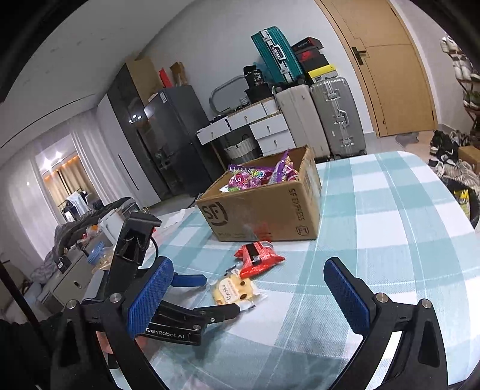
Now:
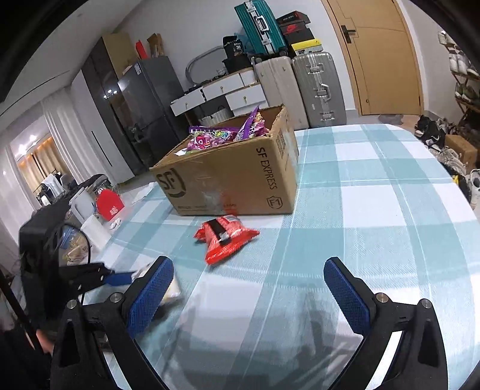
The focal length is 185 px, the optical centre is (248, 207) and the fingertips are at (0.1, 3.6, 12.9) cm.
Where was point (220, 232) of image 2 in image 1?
[254, 255]
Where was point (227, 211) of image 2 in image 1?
[263, 238]
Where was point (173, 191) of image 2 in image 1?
[216, 220]
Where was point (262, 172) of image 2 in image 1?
[292, 207]
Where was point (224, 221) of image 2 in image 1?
[259, 246]
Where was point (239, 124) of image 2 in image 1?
[271, 163]
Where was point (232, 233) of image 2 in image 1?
[263, 257]
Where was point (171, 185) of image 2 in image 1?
[215, 216]
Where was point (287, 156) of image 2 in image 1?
[312, 192]
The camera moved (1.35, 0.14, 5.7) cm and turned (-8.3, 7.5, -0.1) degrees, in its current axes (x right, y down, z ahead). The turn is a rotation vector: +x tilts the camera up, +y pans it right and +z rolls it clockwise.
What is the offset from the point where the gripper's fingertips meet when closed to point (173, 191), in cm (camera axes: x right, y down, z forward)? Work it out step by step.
In image 1: (216, 220)
Lens distortion: too large to triangulate
Estimated depth ≈ 27.6 cm
Right of the camera ≈ -12.0 cm
Down from the camera ≈ -2.6 cm
Offset = (right, down, depth) - fingertips = (-12.0, -2.6, 27.6) - (0.1, 3.6, 12.9) = (-12.1, -6.2, 14.7) cm
Between the fingers? no
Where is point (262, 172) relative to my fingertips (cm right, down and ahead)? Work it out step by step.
In image 1: (292, 207)
Lens distortion: small
Corrected for the turn = (292, 207) rotated by (8.3, -7.5, 0.1) degrees = (267, 180)
Shift in y = 180 - 172 = 8 px, too small to triangulate
Estimated depth ≈ 19.7 cm
Right of the camera = (x - centre x) · depth / focal length = (262 - 248) · 19.7 / 185 = 1.5 cm
Down from the camera = (y - centre y) · depth / focal length = (172 - 207) · 19.7 / 185 = -3.7 cm
Offset = (right, down, depth) - fingertips = (1.5, -3.7, 19.7) - (0.1, 3.6, 12.9) = (1.4, -7.3, 6.8) cm
Between the fingers? no
